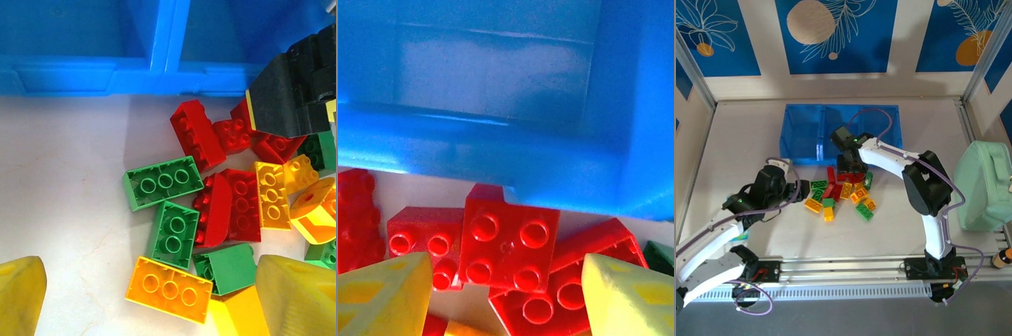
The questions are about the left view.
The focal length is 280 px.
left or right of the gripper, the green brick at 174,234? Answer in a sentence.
Horizontally, the green brick at 174,234 is offset from the gripper to the right.

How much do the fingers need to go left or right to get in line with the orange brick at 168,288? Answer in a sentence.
The left/right gap between the gripper fingers and the orange brick at 168,288 measures 1.5cm to the right.

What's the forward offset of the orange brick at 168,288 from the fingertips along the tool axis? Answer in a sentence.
The along-axis distance from the fingertips to the orange brick at 168,288 works out to 7.6cm.

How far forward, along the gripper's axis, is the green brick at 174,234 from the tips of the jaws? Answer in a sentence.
The approach-axis offset between the TCP and the green brick at 174,234 is 11.0cm.

